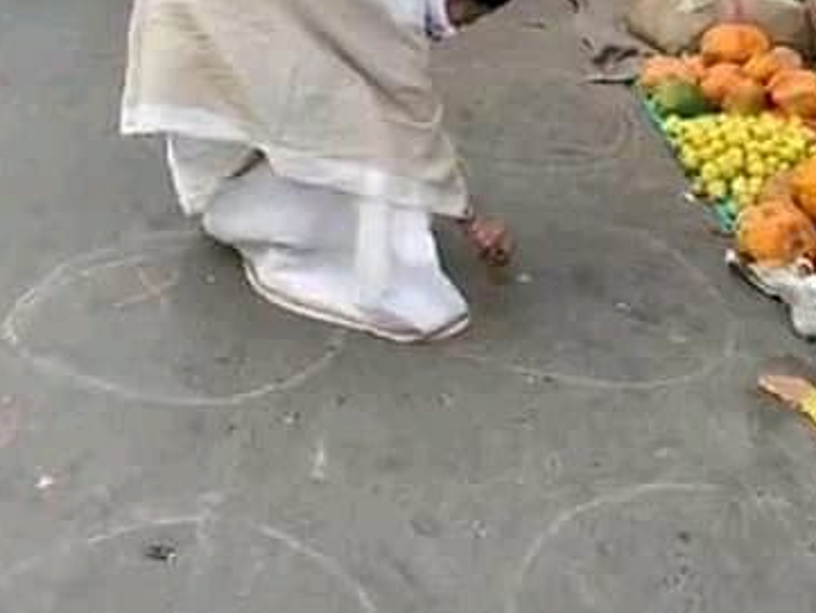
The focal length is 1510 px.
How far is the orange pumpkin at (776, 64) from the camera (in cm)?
474.6
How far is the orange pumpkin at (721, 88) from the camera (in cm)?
470.7
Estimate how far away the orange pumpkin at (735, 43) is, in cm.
488.3
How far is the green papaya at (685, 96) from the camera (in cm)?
470.3
